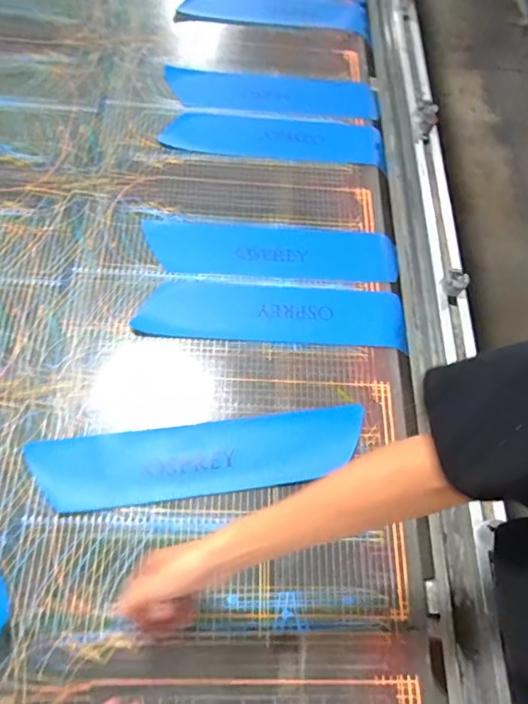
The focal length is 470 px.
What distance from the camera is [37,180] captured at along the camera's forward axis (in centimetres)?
86.4

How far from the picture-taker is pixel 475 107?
7.124 ft

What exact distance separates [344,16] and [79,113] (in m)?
0.709

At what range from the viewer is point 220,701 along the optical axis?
0.567 meters

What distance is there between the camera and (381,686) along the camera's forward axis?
58.7 cm

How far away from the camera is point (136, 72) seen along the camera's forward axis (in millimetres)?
986

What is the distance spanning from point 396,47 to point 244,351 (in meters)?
0.849

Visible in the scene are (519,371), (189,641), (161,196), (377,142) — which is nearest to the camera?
(519,371)

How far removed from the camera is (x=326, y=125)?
1.010 meters

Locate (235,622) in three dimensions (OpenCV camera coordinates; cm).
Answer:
(-3.7, 34.8, 60.1)

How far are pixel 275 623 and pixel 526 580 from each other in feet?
1.169

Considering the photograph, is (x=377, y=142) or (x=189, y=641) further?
(x=377, y=142)

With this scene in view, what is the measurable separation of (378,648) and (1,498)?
0.543 m

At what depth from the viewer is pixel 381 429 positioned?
0.725 m

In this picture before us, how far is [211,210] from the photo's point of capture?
0.869 metres

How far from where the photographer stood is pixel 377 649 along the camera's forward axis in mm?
602

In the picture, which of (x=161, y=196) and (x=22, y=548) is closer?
(x=22, y=548)

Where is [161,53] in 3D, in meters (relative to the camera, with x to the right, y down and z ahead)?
(-0.228, -0.664, 1.039)

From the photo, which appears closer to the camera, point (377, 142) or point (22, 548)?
point (22, 548)

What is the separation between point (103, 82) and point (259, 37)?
0.386m

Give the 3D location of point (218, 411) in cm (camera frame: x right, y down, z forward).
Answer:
(-7.0, 9.1, 71.2)

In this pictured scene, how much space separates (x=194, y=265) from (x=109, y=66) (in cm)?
52.4

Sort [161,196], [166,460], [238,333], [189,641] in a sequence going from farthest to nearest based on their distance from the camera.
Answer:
[161,196] > [238,333] > [166,460] > [189,641]
